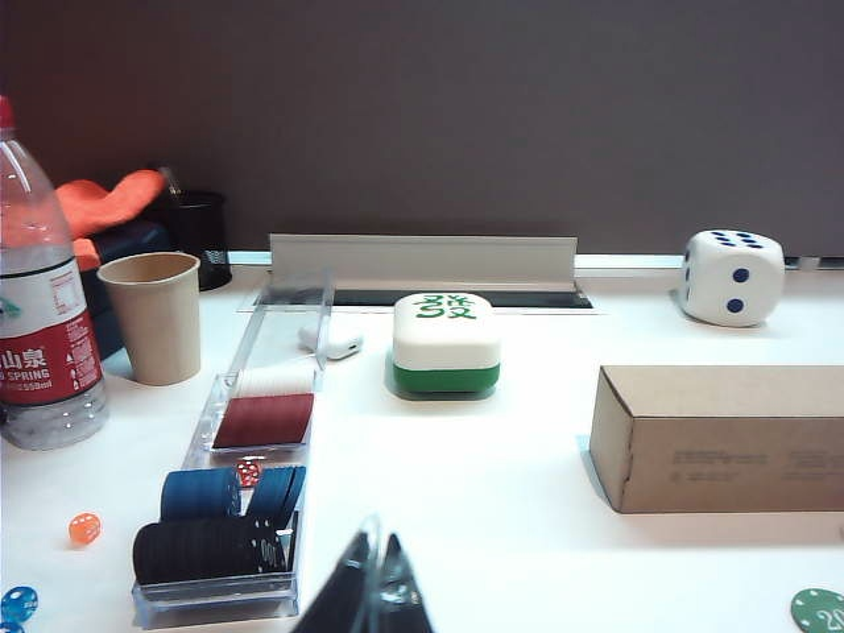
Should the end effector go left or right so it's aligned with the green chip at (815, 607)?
The green chip at (815, 607)? right.
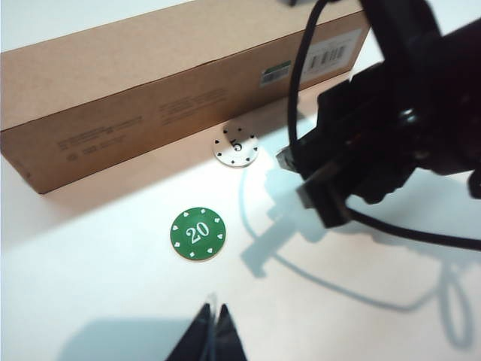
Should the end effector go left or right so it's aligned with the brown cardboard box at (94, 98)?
The brown cardboard box at (94, 98)? left.
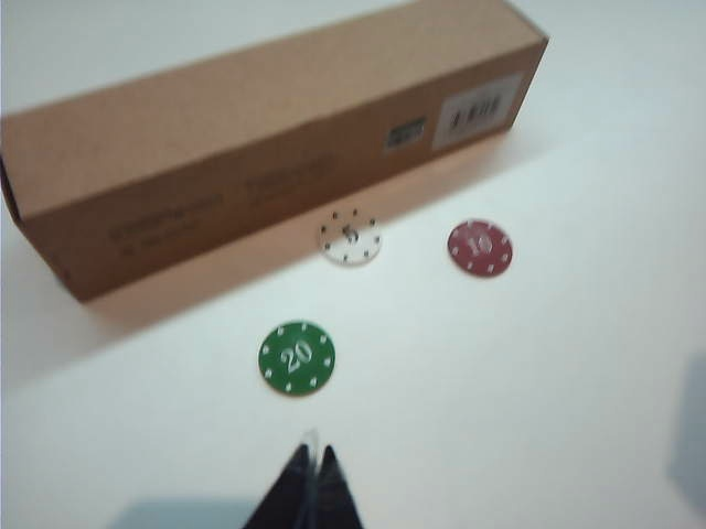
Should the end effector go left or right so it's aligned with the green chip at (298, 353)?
The green chip at (298, 353)? left.
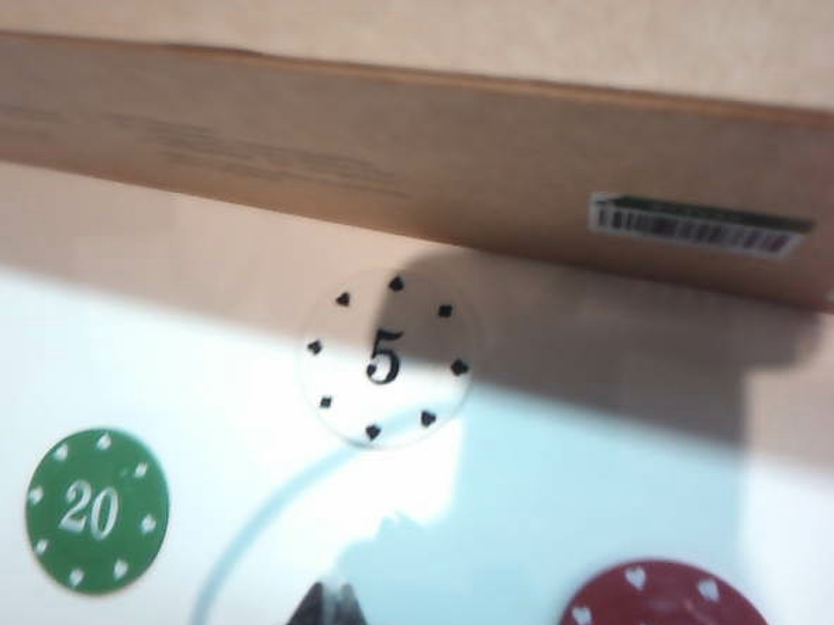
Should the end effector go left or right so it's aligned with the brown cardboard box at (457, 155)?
The brown cardboard box at (457, 155)? right.
